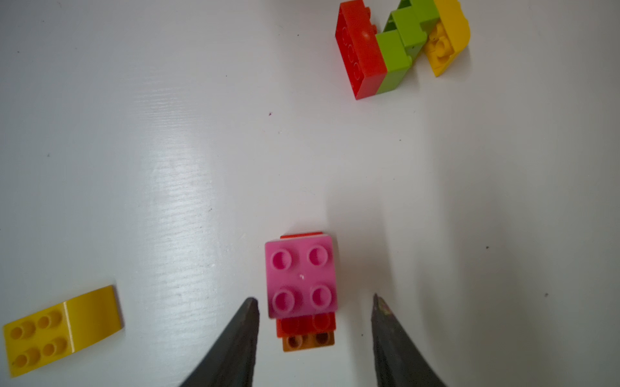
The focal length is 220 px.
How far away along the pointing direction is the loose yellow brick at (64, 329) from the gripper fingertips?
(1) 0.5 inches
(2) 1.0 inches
2
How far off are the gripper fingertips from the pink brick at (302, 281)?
0.9 inches
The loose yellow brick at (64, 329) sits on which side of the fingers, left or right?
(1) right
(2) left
2
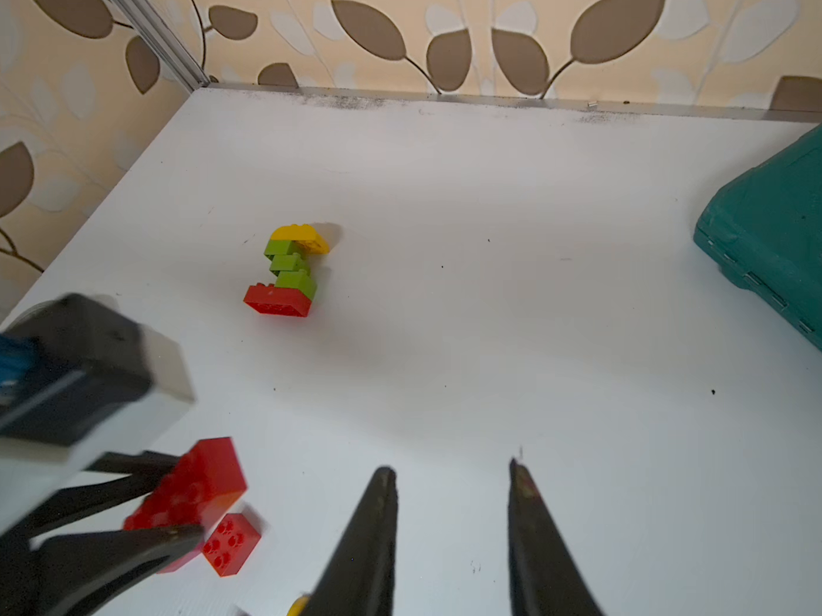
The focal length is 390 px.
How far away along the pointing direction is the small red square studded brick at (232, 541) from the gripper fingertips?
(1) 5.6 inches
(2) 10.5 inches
1
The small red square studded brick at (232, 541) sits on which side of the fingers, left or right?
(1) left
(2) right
1
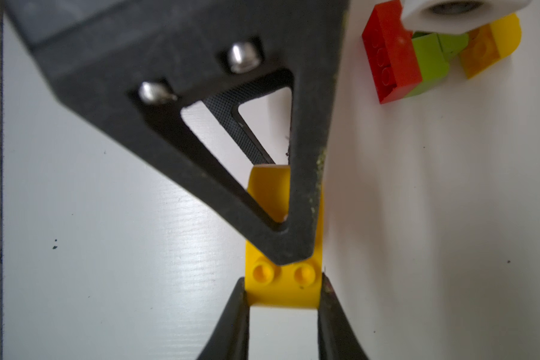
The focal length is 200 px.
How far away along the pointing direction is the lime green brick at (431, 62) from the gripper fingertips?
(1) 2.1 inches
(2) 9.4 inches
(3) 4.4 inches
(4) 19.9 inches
3
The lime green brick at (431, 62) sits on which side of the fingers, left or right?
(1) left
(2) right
2
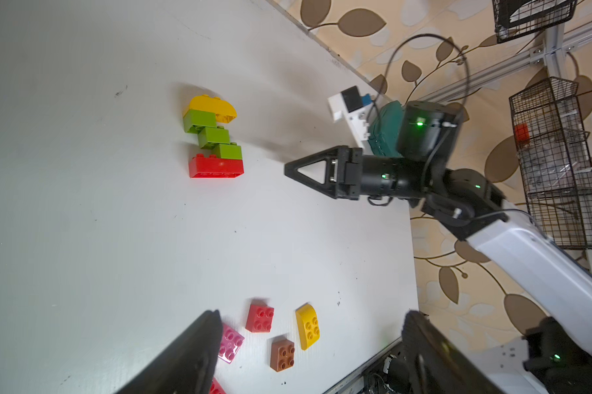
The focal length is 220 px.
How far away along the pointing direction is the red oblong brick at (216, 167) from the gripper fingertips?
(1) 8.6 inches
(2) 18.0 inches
1
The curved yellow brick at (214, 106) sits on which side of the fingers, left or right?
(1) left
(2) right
1
